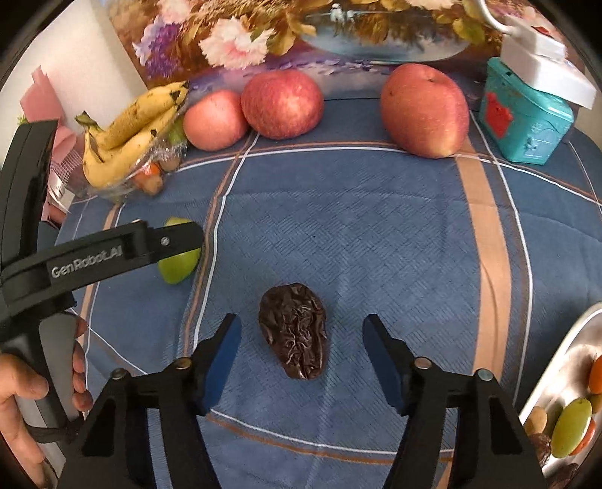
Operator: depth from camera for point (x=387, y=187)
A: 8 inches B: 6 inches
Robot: B
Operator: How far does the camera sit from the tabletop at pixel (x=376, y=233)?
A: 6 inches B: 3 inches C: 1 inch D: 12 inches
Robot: A
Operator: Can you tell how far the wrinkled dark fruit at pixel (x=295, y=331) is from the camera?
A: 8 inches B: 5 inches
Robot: B
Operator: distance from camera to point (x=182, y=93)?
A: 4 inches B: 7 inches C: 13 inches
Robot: B
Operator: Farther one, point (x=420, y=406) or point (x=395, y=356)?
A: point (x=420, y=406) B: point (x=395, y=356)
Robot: B
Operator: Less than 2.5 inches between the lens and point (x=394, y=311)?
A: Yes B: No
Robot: B
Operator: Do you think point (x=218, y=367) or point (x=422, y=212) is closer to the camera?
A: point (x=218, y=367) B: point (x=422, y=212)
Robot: A
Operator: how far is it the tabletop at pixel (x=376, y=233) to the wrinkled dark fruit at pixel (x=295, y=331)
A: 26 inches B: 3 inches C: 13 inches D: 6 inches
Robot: B
